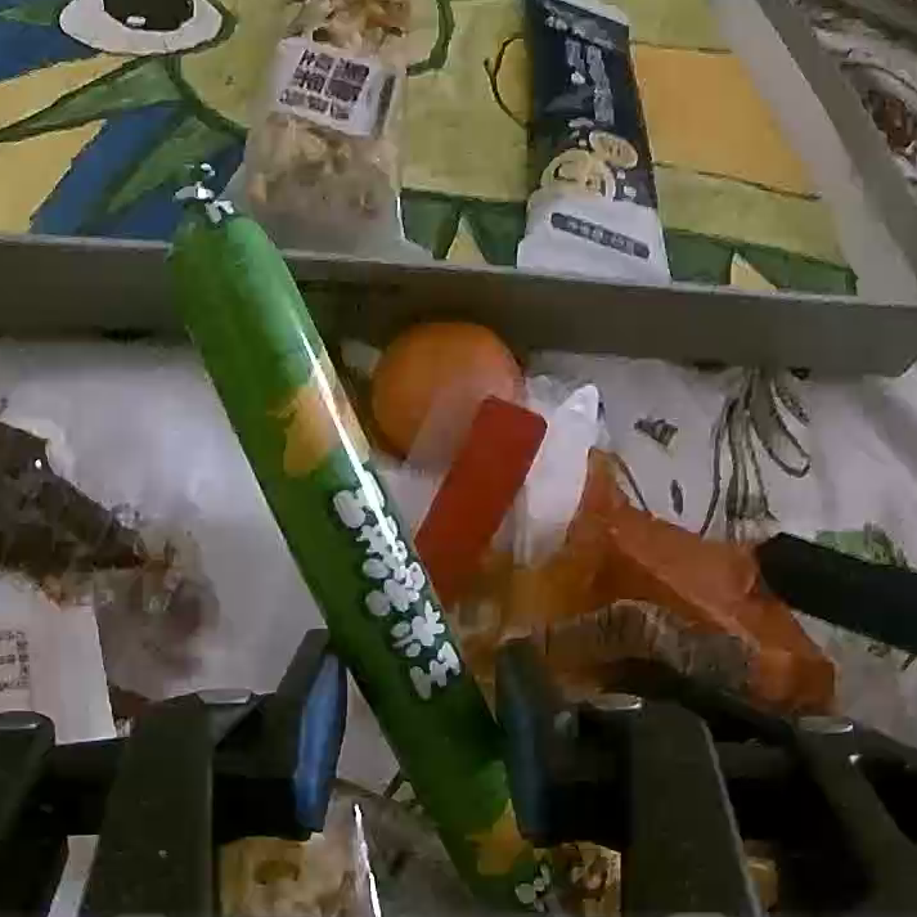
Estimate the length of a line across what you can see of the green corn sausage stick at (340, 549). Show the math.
True span ≈ 1.4 cm
Edges: (299, 569), (398, 523)
Span in pixels = √((398 − 299)² + (569 − 523)²) = 109 px
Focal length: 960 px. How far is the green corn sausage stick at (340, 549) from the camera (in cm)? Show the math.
Distance from the camera = focal length × true span / span in pixels = 960 × 1.4 / 109 = 12.3 cm
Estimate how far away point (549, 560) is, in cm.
18.6
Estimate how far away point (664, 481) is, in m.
0.227
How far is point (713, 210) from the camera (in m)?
0.293
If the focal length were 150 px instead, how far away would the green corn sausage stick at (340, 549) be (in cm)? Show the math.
Distance from the camera = focal length × true span / span in pixels = 150 × 1.4 / 109 = 1.9 cm
